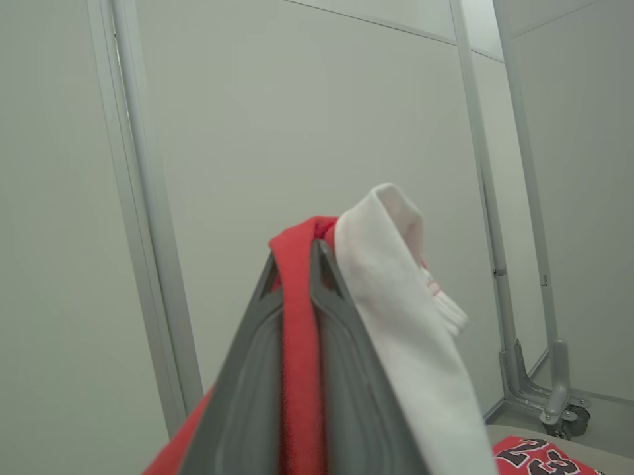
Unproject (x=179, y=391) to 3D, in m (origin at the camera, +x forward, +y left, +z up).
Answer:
(0.485, 0.209, -0.235)

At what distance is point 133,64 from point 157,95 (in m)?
0.047

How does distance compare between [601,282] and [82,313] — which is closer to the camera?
[82,313]

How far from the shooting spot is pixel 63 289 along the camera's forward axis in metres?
0.398

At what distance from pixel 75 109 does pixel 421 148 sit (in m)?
0.671

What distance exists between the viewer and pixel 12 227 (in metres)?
0.368

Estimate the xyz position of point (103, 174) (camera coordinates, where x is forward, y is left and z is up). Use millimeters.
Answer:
(419, 287, 85)

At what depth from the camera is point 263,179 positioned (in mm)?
540

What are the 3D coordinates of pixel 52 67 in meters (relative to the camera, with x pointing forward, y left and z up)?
(0.385, 0.339, 0.219)

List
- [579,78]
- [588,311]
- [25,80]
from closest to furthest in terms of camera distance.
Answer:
1. [25,80]
2. [579,78]
3. [588,311]

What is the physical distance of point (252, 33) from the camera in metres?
0.521

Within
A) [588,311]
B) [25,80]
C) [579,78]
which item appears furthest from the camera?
[588,311]

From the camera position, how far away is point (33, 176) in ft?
1.236

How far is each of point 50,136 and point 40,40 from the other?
0.404ft

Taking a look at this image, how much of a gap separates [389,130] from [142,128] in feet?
1.612

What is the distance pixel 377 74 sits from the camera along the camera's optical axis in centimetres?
67.9

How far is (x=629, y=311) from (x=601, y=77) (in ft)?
1.737

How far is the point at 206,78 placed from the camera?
0.479 m

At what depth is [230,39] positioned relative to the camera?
500mm

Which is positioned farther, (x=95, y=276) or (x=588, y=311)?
(x=588, y=311)

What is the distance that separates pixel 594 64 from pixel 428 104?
35.3cm

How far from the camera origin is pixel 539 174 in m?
0.799
